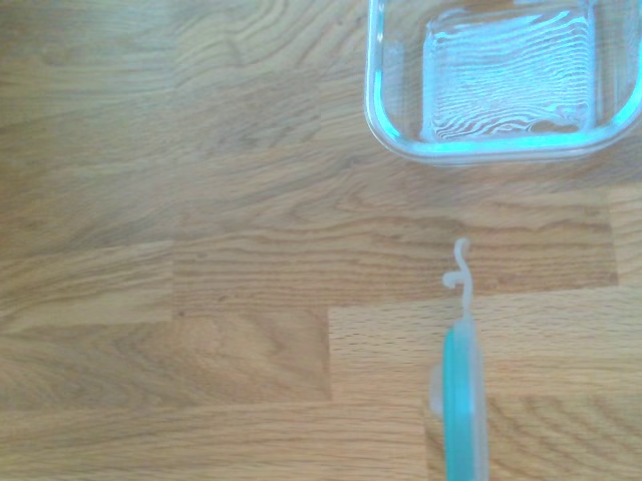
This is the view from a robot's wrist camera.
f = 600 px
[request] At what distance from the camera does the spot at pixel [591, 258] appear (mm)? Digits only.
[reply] 300
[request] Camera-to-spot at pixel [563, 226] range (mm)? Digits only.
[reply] 307
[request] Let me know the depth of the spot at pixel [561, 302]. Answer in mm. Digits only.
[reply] 301
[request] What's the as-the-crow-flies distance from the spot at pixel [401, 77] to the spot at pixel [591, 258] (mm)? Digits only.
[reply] 145
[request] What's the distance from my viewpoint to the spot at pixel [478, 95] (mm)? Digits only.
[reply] 333
